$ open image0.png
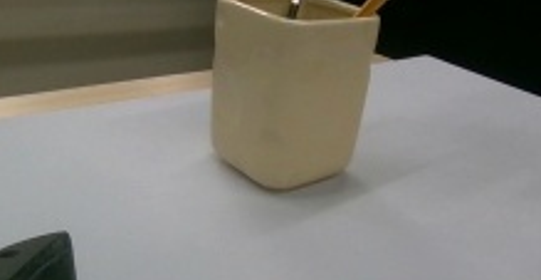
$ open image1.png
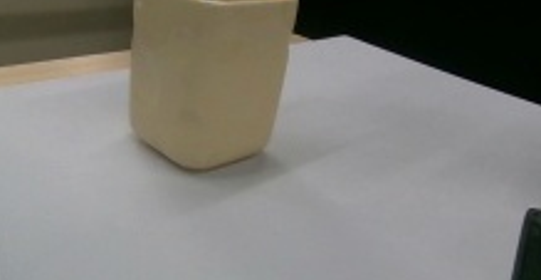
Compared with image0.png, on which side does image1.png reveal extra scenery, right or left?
right
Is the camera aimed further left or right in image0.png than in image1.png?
left
